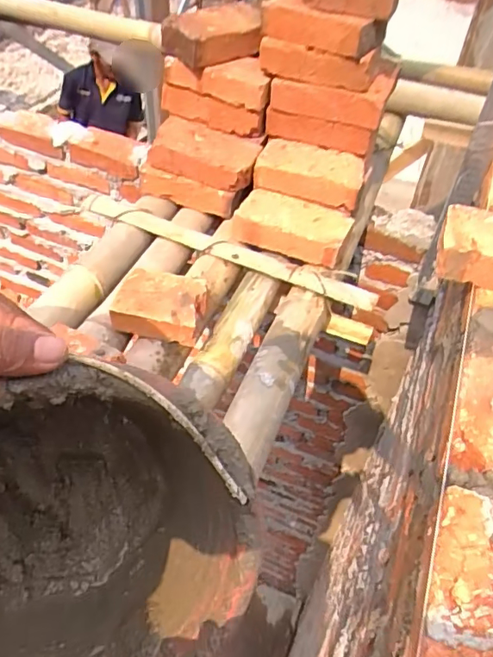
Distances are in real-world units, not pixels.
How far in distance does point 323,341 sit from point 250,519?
82.1cm

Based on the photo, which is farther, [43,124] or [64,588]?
[43,124]

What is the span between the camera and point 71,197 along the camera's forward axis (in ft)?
3.749

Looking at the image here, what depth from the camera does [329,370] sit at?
120.8 centimetres

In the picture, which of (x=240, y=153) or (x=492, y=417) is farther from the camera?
(x=240, y=153)

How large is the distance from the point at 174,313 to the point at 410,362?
0.608m

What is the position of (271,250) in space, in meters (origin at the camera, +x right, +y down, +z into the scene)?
(0.036, -0.113, 0.745)

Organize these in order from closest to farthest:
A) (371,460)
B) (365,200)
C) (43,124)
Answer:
(365,200) < (43,124) < (371,460)

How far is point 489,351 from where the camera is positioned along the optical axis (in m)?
0.474

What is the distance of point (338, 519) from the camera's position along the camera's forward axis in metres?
1.647

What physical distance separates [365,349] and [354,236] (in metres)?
0.384

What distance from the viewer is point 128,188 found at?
1065mm

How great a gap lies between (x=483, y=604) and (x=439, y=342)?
0.361m

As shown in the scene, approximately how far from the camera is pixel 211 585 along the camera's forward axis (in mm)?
370

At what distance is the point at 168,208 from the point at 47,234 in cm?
57.8

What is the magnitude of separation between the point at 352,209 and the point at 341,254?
6.9 centimetres

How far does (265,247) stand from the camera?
743mm

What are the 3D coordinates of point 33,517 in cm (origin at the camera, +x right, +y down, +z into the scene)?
(-18.0, 15.9, 43.2)

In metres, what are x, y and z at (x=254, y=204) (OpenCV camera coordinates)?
(0.012, -0.182, 0.757)

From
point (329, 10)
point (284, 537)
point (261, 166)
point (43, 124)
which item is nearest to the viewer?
point (329, 10)

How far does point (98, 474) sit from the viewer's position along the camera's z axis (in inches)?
17.13

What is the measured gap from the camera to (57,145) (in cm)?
109.7

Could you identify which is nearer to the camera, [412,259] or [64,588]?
[64,588]
